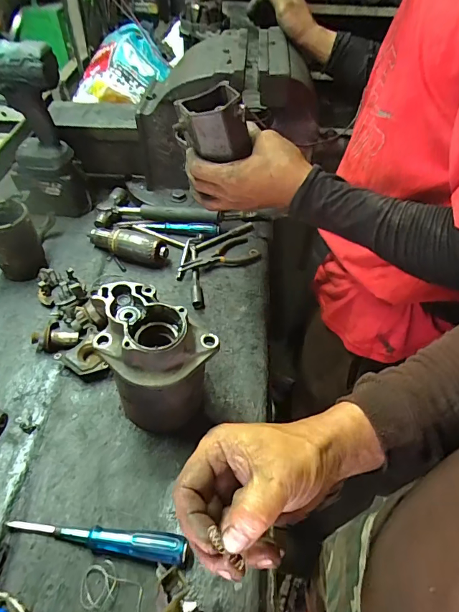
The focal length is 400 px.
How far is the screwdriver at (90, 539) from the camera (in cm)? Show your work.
Edge pixels: (6, 523), (188, 553)
True size across the view ≈ 19.8 cm
Size in pixels = √((188 − 6)² + (553 − 523)²) = 184 px
Distance = focal length × true size ÷ size in pixels = 400 × 19.8 ÷ 184 = 43.0 cm
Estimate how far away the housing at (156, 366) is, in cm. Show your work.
Edge pixels: (153, 287), (153, 433)
True size across the view ≈ 17.9 cm
Size in pixels = 433 − 287 = 146 px
Distance = focal length × true size ÷ size in pixels = 400 × 17.9 ÷ 146 = 49.0 cm
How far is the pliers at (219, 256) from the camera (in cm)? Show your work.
Edge pixels: (178, 269), (247, 241)
True size across the view ≈ 13.2 cm
Size in pixels = √((247 − 178)² + (269 − 241)²) = 74 px
Distance = focal length × true size ÷ size in pixels = 400 × 13.2 ÷ 74 = 71.4 cm
